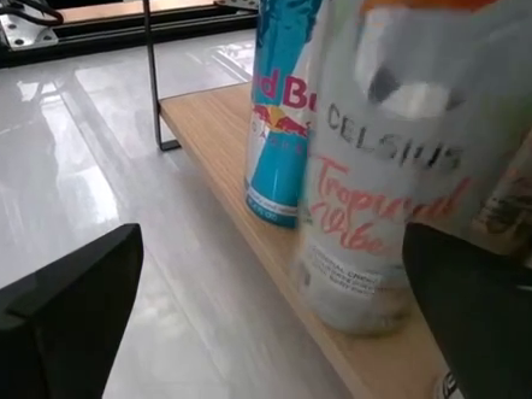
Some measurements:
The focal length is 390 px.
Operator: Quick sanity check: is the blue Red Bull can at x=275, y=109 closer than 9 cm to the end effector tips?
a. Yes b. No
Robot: a.
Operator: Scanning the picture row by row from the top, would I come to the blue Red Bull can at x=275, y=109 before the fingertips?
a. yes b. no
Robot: a.
